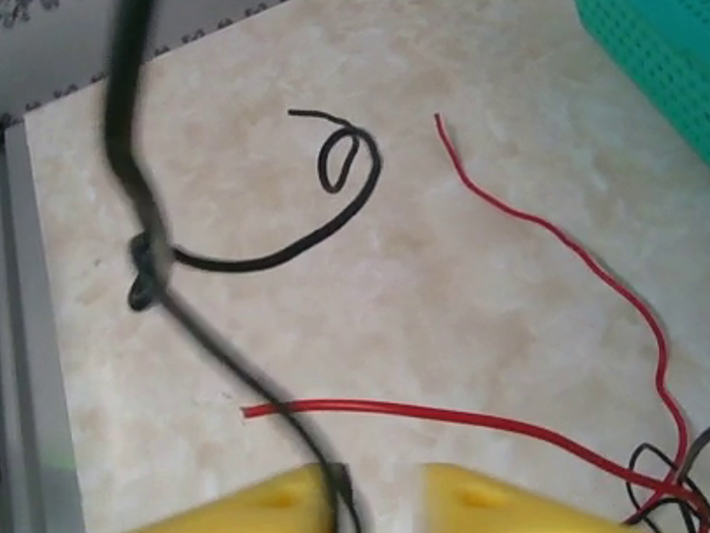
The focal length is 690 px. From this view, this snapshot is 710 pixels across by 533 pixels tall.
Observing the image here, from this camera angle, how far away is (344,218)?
0.39 meters

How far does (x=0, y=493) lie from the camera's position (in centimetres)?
33.4

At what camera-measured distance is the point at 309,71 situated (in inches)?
18.72

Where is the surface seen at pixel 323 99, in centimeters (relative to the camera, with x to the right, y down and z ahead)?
(-2.1, -11.1, 45.3)

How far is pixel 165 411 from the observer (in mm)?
337

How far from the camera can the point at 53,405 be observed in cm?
35.4

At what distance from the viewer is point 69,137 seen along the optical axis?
48.8cm

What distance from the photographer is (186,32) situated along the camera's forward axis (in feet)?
1.95

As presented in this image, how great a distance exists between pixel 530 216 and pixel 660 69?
0.10 metres

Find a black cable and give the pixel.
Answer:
[125,142]

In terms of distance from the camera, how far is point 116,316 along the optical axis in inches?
14.94

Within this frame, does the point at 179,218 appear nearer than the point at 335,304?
No

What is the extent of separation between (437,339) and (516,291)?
4.5 centimetres

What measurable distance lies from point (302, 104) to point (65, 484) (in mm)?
264

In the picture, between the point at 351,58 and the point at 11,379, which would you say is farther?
the point at 351,58

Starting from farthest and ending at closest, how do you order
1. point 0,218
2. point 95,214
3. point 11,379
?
point 0,218
point 95,214
point 11,379

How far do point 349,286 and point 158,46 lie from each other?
1.151 feet

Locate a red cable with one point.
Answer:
[568, 241]

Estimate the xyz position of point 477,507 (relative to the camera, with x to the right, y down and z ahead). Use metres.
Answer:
(0.014, 0.027, 0.079)
